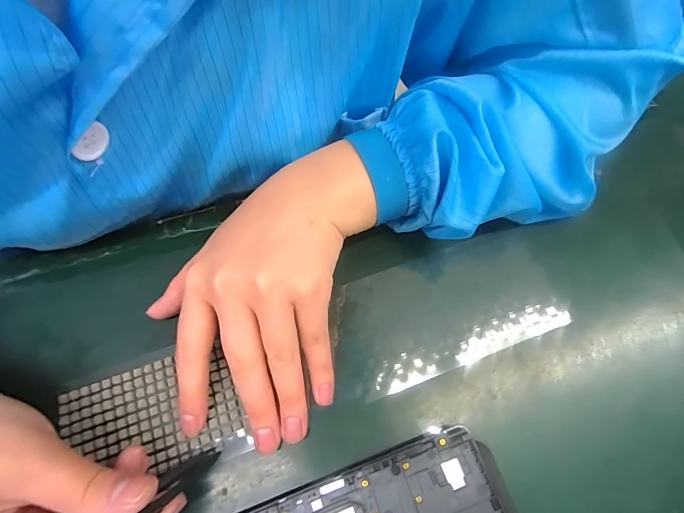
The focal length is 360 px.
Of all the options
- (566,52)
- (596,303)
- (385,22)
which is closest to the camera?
(385,22)

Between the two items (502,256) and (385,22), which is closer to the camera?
(385,22)

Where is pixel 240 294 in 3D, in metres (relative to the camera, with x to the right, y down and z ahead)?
(-0.049, 0.018, 0.173)

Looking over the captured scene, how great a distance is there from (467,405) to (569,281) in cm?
10.4

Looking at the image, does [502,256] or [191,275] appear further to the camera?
[502,256]

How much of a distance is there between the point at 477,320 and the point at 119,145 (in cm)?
22.0

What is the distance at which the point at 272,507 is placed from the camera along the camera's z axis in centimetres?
16.9

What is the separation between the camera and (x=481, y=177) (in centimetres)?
18.7

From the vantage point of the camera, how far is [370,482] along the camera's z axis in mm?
171

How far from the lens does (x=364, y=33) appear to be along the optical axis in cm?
17.0

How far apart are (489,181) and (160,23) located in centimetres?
16.2

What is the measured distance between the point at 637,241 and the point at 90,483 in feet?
1.085

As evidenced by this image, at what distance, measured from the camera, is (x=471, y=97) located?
0.185m

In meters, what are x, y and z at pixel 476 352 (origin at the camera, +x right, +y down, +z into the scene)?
(0.079, 0.056, 0.210)

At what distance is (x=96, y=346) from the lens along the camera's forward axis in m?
0.220

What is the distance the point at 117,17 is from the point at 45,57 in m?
0.029

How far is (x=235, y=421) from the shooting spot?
0.641 ft

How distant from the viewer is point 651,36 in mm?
187

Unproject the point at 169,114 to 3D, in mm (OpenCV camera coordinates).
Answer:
(-88, -72, 182)

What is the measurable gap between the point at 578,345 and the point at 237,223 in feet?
0.685

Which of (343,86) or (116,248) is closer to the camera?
(343,86)

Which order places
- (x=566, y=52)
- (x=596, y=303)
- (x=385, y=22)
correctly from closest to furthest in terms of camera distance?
(x=385, y=22) < (x=566, y=52) < (x=596, y=303)

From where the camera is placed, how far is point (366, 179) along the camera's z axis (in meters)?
0.194
